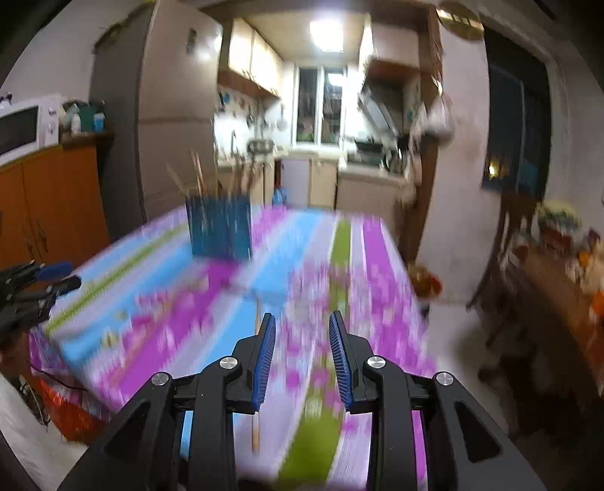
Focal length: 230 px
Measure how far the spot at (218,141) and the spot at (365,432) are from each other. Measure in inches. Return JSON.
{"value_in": 106.2}
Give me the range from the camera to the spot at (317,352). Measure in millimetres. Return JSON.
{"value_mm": 277}
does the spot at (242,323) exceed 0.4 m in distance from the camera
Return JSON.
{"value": false}
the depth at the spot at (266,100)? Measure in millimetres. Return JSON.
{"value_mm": 2862}
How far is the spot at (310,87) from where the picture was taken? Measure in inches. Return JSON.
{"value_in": 110.8}
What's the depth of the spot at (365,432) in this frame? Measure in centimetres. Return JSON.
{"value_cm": 17.8}
